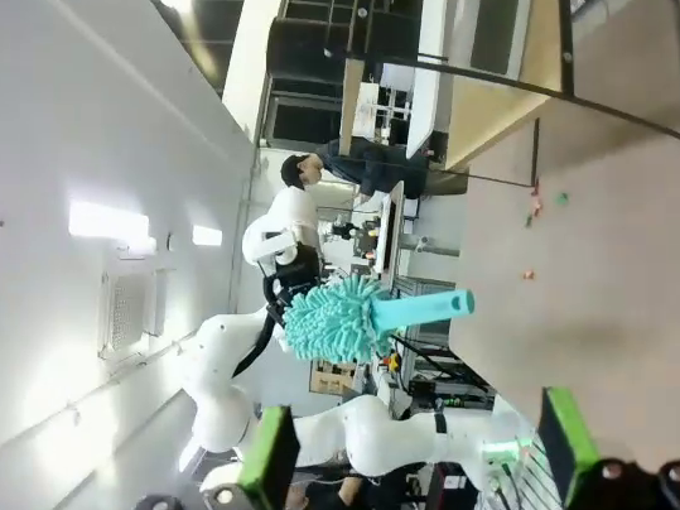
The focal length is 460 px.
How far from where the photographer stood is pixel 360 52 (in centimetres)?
33.3

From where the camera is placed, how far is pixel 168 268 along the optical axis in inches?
145.19

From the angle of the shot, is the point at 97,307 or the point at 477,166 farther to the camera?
the point at 97,307

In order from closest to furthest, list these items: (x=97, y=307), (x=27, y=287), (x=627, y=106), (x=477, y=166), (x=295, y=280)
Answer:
1. (x=627, y=106)
2. (x=295, y=280)
3. (x=477, y=166)
4. (x=27, y=287)
5. (x=97, y=307)

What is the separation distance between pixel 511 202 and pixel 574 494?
810mm

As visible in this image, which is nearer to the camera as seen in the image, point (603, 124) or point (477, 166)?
point (603, 124)

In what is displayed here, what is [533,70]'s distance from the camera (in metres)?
0.393

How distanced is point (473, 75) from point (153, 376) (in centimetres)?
361.6

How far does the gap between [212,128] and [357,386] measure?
9.317 feet

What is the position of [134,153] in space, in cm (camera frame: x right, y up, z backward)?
(-141.1, 70.2, -285.2)

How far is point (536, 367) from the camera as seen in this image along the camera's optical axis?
0.641 metres

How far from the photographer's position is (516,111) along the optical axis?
437mm

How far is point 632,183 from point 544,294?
251 millimetres

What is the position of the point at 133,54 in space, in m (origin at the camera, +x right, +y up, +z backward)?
(-1.316, 1.268, -2.485)

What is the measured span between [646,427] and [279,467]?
42.5cm

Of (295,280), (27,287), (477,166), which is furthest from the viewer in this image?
(27,287)

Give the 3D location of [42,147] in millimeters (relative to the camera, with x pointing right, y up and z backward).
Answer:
(-1458, 537, -1850)

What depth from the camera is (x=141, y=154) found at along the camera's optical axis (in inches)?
116.50

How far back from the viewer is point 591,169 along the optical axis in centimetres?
54.4

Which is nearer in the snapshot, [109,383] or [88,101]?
[88,101]

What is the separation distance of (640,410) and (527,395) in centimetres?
28.1

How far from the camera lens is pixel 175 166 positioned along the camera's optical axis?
11.809 feet

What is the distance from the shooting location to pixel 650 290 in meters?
0.397
